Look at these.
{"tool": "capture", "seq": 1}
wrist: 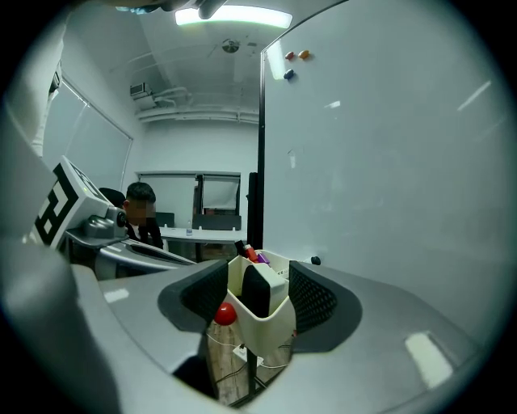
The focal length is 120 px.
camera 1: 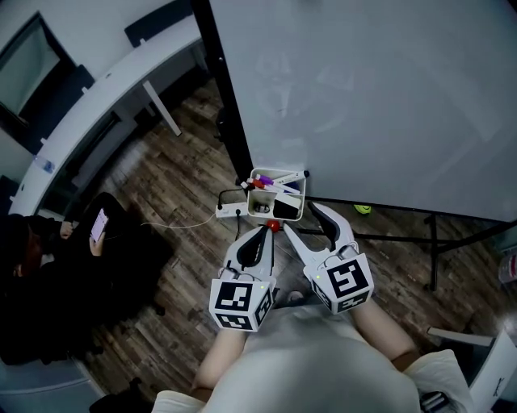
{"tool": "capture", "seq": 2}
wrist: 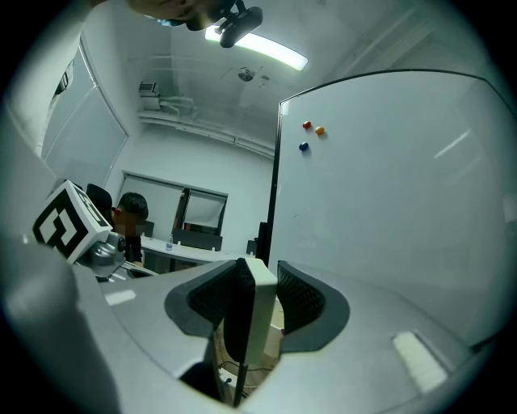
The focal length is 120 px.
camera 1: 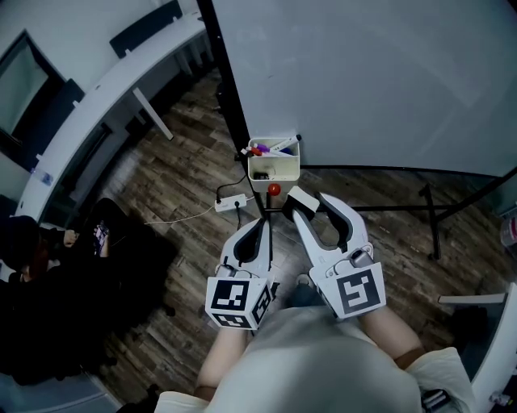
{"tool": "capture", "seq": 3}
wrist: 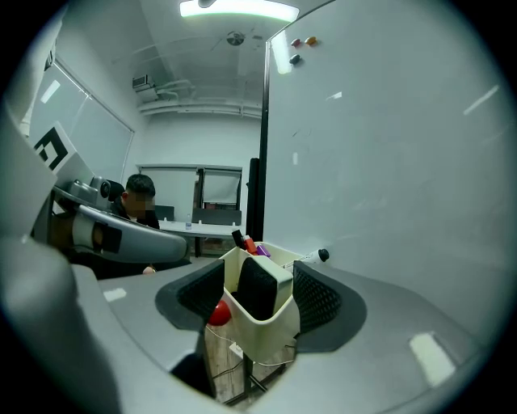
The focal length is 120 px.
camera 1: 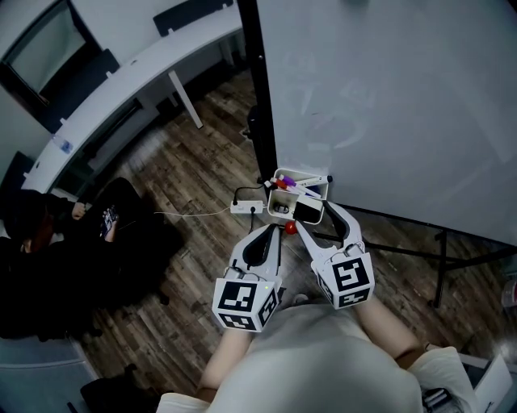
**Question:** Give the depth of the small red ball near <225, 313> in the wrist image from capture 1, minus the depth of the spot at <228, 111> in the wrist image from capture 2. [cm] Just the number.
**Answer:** -199.0

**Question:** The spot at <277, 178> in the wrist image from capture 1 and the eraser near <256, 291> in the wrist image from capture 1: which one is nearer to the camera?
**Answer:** eraser near <256, 291> in the wrist image from capture 1

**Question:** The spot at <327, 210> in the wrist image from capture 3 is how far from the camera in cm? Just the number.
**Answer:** 13.7

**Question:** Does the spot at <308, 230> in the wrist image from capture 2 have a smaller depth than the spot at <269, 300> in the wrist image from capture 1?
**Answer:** No.

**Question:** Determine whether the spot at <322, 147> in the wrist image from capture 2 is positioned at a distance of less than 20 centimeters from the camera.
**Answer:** No.

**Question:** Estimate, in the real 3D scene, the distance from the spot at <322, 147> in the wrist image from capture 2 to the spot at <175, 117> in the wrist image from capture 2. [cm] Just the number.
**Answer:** 260.7

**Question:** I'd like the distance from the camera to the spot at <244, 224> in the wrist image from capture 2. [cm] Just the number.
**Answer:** 220.5

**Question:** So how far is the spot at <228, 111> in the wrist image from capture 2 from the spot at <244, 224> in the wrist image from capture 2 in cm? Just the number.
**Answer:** 229.5

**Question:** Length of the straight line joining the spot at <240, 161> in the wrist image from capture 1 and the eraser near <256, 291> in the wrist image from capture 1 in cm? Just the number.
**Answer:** 221.2

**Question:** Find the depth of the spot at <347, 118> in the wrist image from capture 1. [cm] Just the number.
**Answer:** 12.7

